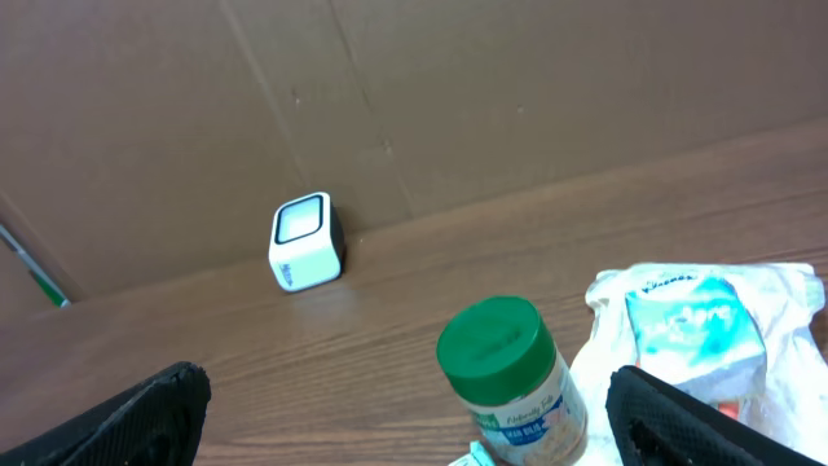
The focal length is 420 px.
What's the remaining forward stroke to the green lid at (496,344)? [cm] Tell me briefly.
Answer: Looks like 11.5 centimeters.
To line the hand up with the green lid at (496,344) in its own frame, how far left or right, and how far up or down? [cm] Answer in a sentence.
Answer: Move the gripper 4.7 centimeters right and 8.3 centimeters down.
